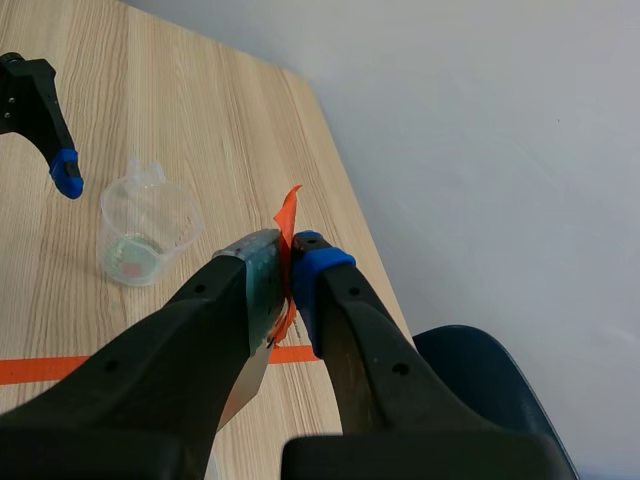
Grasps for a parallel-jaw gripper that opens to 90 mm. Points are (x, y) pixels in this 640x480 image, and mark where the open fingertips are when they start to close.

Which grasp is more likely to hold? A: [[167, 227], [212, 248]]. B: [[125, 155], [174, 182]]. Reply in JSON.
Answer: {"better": "A", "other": "slips"}

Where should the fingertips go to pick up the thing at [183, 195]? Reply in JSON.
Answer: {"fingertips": [[82, 191], [137, 218]]}

